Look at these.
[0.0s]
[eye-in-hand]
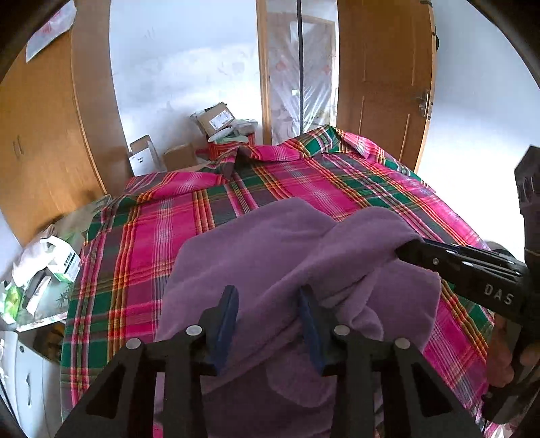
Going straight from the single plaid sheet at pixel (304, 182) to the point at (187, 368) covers 391 mm.
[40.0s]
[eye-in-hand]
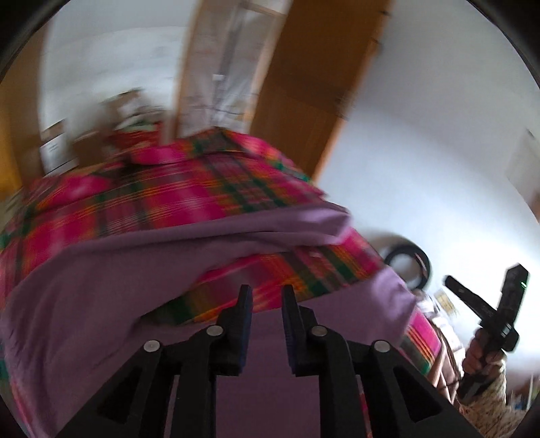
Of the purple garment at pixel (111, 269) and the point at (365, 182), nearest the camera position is the purple garment at pixel (111, 269).
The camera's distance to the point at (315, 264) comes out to 341 mm.
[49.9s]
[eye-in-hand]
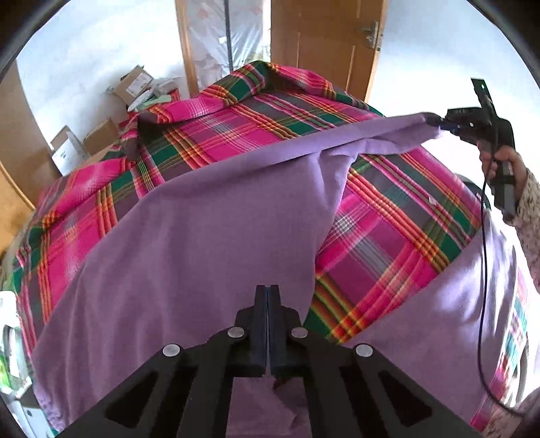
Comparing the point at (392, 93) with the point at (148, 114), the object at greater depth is the point at (392, 93).
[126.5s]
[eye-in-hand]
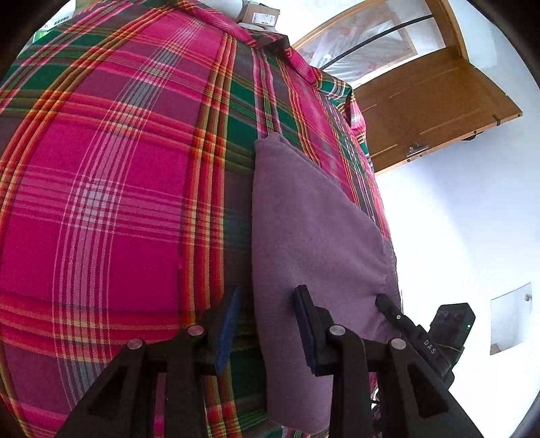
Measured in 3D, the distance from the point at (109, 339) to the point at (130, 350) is 22 mm.
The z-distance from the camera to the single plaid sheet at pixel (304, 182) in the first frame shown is 400 mm.
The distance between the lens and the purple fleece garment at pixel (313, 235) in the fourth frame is 155 mm.
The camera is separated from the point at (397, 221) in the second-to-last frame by 196 mm.
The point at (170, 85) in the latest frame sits 132 mm from the camera.
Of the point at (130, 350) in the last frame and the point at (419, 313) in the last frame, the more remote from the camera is the point at (419, 313) in the last frame.
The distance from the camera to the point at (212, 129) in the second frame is 454 mm.
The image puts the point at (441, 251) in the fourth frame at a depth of 1040 mm.
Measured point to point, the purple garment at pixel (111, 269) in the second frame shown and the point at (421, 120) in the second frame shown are 1528 mm apart.
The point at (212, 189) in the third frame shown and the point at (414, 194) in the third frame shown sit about 249 mm from each other.
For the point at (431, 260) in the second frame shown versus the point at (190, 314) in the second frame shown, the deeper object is the point at (431, 260) in the second frame shown.
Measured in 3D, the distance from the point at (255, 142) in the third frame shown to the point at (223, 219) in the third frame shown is 141 mm.
